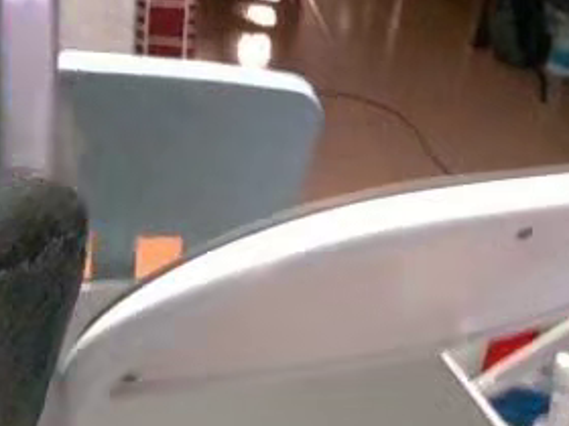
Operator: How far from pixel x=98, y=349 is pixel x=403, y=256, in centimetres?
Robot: Roughly 13.0 centimetres in a straight line.
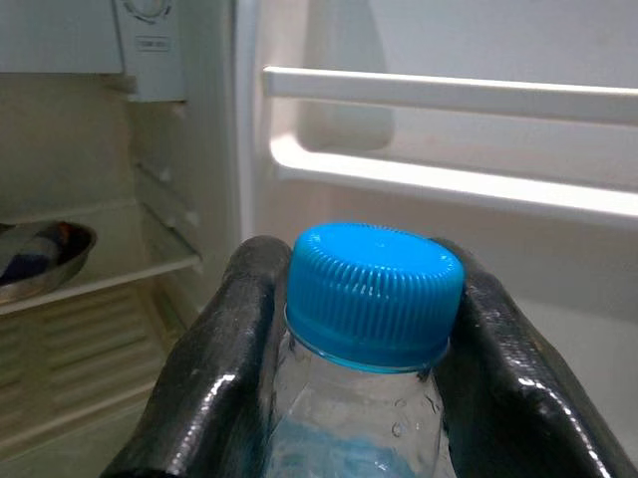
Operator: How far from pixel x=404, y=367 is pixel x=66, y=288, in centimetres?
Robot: Roughly 43.7 centimetres in a straight line.
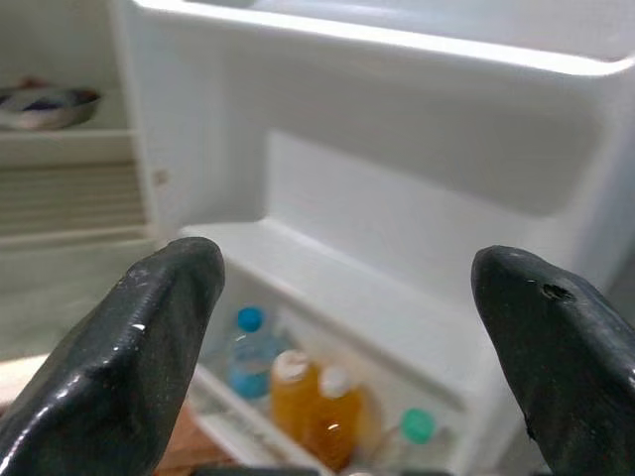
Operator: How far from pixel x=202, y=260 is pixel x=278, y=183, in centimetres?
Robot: Roughly 31.6 centimetres in a straight line.
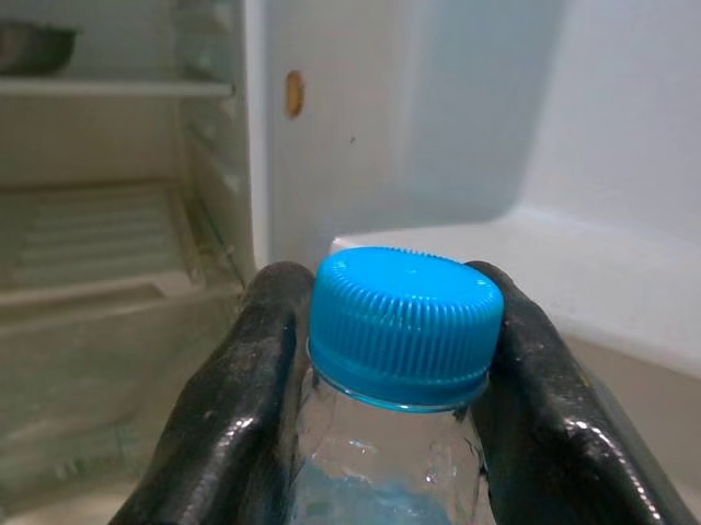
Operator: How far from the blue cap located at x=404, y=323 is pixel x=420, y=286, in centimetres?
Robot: Roughly 0.8 centimetres in a straight line.
